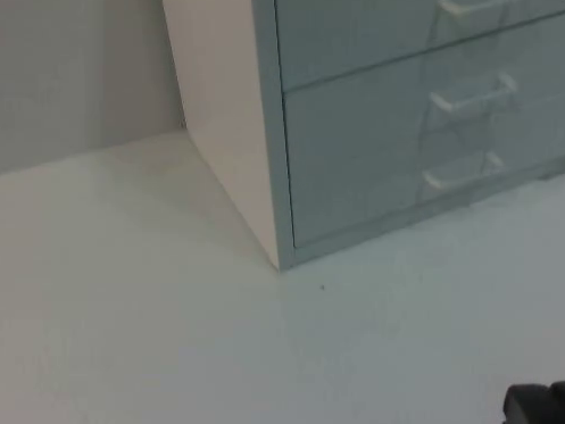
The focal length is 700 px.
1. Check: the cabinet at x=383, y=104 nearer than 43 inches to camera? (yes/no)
yes
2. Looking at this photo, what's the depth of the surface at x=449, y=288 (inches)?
Roughly 22.6 inches.
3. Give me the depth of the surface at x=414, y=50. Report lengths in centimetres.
51.6 centimetres from the camera.
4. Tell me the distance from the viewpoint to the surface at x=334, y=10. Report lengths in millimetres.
It's about 466 millimetres away.
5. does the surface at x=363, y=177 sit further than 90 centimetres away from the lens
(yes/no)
no
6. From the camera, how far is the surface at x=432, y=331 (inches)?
Close to 21.2 inches.
